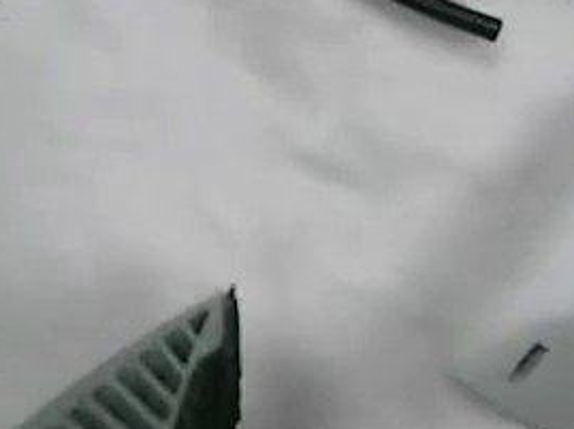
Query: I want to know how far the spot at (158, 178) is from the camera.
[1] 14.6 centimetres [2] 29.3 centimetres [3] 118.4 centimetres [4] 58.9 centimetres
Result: 1
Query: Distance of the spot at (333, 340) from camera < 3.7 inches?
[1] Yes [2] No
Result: 2
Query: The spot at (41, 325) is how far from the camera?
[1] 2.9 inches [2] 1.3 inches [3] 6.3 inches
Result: 3
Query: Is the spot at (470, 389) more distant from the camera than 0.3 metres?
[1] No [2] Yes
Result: 1
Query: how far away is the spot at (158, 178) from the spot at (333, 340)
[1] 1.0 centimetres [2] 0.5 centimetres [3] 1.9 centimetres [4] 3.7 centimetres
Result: 4
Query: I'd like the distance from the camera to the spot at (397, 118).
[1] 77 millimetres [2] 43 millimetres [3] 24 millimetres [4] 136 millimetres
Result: 4
